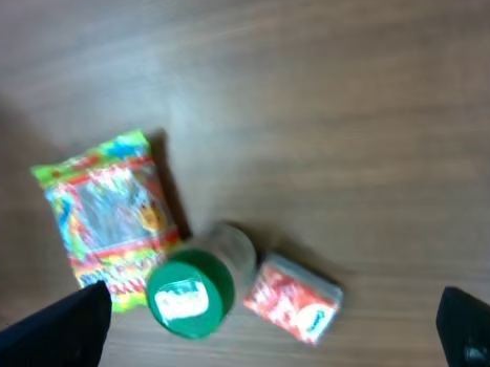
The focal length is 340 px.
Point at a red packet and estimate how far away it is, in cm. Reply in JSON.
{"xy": [292, 298], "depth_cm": 28.5}
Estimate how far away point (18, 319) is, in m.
0.439
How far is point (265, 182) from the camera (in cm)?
30.3
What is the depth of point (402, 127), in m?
0.262
